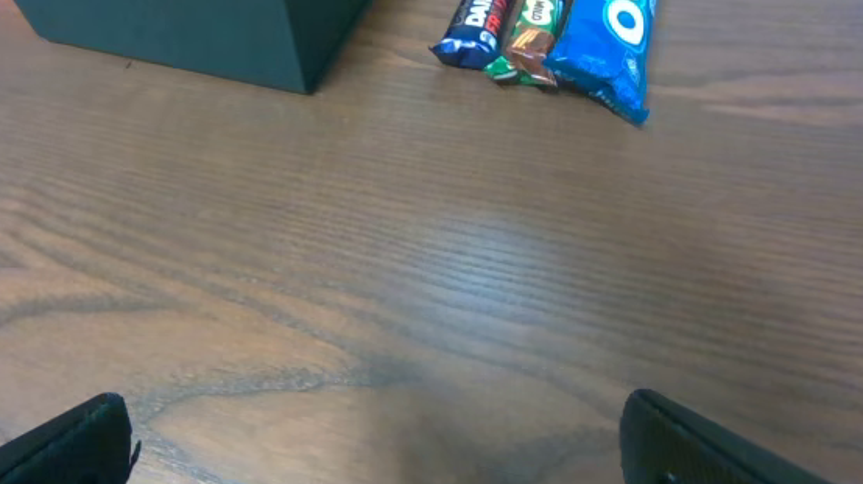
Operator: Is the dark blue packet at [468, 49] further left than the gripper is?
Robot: No.
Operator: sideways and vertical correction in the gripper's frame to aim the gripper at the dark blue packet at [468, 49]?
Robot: Right by 0.054 metres and up by 0.055 metres.
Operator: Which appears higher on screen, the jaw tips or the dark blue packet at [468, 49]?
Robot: The dark blue packet at [468, 49].
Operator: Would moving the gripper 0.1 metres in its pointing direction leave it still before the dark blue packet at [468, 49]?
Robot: Yes.
